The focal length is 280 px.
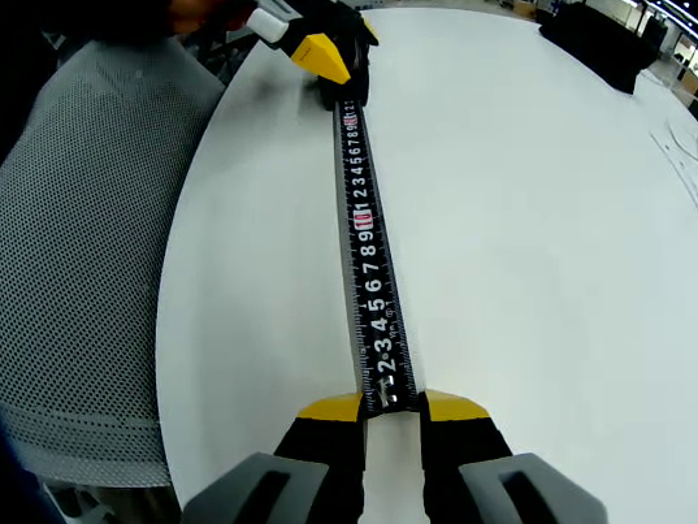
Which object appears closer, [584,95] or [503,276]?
[503,276]

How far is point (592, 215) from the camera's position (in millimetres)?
142

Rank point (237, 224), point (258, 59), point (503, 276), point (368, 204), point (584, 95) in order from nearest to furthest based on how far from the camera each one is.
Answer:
point (503, 276) < point (368, 204) < point (237, 224) < point (584, 95) < point (258, 59)

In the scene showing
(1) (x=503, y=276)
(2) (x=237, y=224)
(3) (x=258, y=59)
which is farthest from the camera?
(3) (x=258, y=59)

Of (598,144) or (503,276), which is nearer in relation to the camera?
(503,276)

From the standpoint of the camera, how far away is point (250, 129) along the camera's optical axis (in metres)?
0.230

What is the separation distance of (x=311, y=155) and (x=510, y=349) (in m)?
0.185

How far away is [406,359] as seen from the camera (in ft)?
0.388

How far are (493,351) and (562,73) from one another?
404mm

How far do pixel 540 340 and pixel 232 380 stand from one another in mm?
172

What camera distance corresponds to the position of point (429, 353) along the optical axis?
0.127 m

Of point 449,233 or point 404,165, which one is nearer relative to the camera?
point 449,233

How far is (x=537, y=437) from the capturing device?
0.096 m

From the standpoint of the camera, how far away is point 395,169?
0.586 ft

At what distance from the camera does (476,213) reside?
0.511 ft

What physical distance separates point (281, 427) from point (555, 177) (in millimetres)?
247

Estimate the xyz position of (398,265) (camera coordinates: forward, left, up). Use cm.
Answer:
(14.9, -2.7, -0.2)

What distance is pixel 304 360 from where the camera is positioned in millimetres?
136

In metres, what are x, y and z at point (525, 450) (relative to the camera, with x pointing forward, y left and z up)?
(0.095, -0.087, -0.098)

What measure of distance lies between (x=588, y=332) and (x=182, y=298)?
25.8 centimetres

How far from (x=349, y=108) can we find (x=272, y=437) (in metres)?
0.238

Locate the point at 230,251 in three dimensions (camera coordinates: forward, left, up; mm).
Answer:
(172, 79, 7)

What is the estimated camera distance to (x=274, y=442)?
0.119 meters
